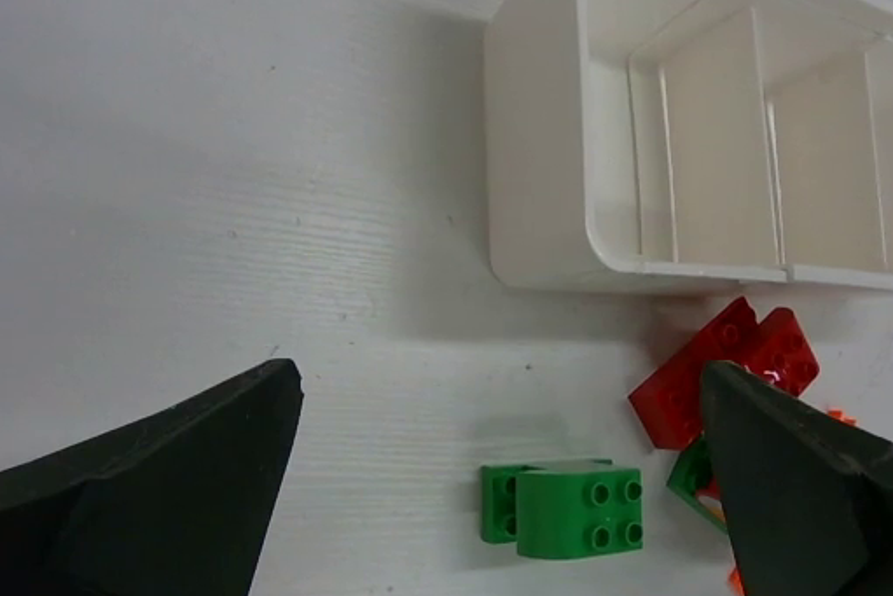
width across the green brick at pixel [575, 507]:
3.4 centimetres
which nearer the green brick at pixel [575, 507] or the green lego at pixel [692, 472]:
the green brick
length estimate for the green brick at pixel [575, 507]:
4.8 centimetres
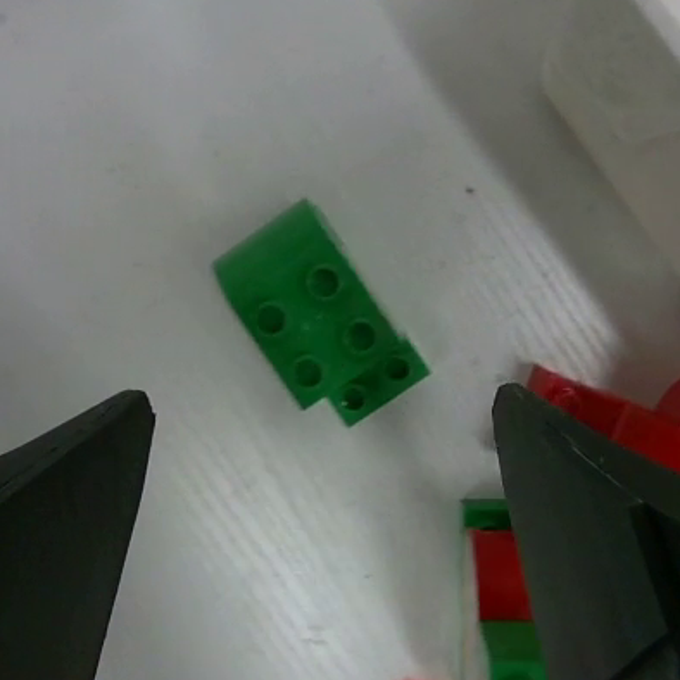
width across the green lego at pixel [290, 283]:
2.9 centimetres
